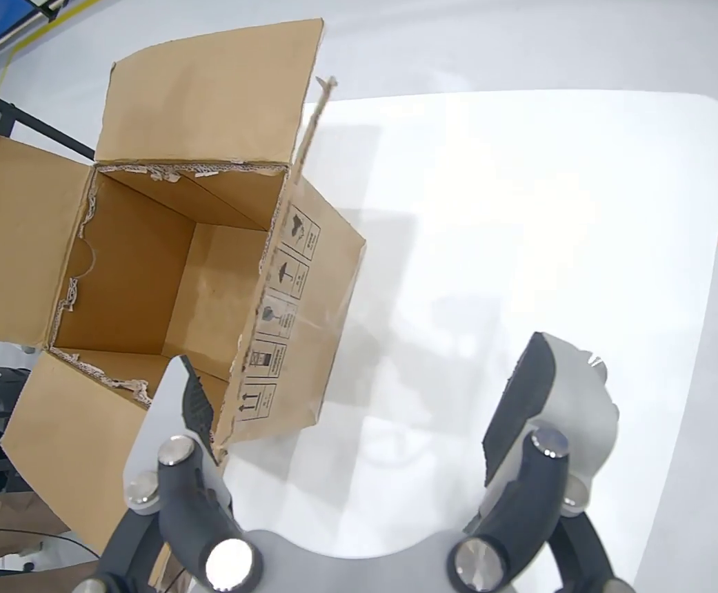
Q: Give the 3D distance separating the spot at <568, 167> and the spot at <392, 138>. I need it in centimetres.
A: about 21.1 cm
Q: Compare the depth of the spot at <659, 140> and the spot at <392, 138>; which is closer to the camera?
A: the spot at <659, 140>
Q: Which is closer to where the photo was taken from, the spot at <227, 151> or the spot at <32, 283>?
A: the spot at <227, 151>
